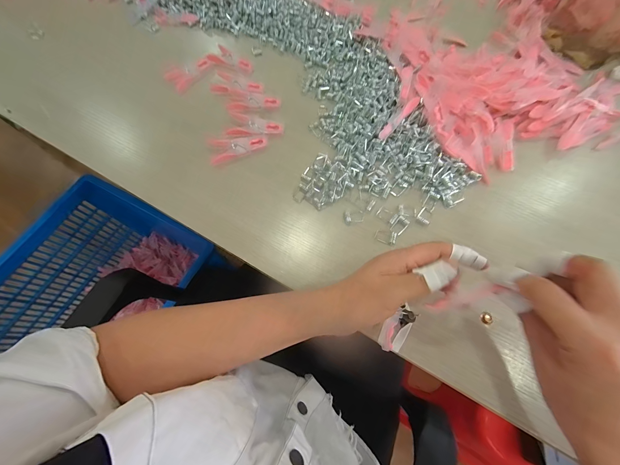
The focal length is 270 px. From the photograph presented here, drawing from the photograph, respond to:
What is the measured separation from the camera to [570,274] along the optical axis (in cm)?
18.1

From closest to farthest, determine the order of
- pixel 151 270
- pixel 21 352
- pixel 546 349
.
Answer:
pixel 546 349, pixel 21 352, pixel 151 270

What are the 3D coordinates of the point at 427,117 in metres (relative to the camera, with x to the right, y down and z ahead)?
(0.153, -0.149, 0.352)

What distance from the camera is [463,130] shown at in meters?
0.35

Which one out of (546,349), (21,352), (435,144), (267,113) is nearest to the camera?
(546,349)

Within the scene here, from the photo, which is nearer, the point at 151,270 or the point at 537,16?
the point at 537,16

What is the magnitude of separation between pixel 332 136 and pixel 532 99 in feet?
0.87

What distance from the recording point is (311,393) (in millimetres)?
334

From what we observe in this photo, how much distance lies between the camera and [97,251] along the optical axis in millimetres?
902

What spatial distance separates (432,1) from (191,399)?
2.211ft

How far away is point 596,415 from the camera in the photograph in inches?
6.30

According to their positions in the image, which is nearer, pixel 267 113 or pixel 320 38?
pixel 267 113

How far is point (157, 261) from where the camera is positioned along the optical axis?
98.4 centimetres

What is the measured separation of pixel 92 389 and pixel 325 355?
0.30 m

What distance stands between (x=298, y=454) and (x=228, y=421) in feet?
0.24

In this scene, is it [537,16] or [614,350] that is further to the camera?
[537,16]

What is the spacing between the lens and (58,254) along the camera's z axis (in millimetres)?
788

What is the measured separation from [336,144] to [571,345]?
0.30 metres

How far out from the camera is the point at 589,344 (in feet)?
0.52

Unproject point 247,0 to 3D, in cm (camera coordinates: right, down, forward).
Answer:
(-10.5, -39.3, 45.9)

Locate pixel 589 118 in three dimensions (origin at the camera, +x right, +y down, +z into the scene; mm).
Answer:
(367, -149, 355)

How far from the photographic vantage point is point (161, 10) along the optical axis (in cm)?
48.1

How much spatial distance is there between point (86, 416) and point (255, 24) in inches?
21.81
